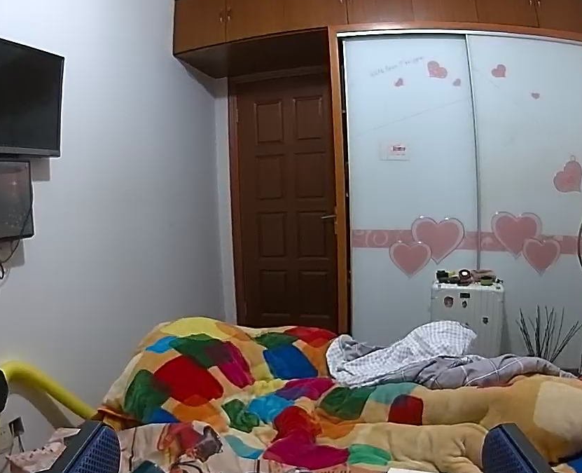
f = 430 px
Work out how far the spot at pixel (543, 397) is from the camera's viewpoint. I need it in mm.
About 704mm.
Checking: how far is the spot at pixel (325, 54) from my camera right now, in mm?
I'd estimate 2736mm.
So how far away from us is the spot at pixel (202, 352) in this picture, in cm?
The camera is 111.8cm from the spot at pixel (202, 352).
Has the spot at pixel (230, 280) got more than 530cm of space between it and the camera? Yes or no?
no
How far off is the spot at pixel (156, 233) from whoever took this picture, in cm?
About 243.2cm from the camera.
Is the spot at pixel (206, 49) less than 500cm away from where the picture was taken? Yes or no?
yes
